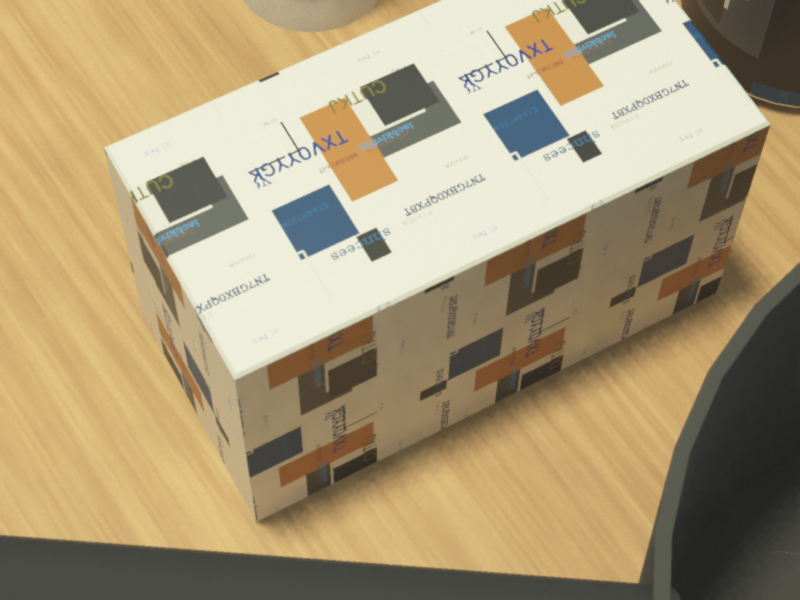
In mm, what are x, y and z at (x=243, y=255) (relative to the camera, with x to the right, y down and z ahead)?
(-34, -10, 410)

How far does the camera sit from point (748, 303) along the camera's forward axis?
0.497m

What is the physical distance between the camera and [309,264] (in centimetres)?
40.9

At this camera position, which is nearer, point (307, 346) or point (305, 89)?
point (307, 346)

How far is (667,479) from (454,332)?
0.096 meters

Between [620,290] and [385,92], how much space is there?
79 mm

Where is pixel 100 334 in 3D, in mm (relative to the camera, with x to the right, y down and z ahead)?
(-77, 9, 491)

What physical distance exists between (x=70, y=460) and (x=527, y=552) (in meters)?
0.116

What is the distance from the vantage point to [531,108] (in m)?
0.429

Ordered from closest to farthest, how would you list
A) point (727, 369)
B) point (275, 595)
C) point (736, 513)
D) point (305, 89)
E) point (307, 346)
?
point (275, 595) < point (727, 369) < point (307, 346) < point (305, 89) < point (736, 513)

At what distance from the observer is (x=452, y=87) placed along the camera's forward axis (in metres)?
0.432

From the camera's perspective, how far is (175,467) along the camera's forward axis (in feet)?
1.553

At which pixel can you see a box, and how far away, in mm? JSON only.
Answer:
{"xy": [430, 223], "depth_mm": 414}

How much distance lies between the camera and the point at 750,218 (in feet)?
1.672

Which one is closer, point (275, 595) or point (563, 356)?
point (275, 595)

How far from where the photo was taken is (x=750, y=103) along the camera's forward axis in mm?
430

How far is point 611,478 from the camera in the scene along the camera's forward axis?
1.552 ft

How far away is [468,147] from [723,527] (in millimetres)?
116
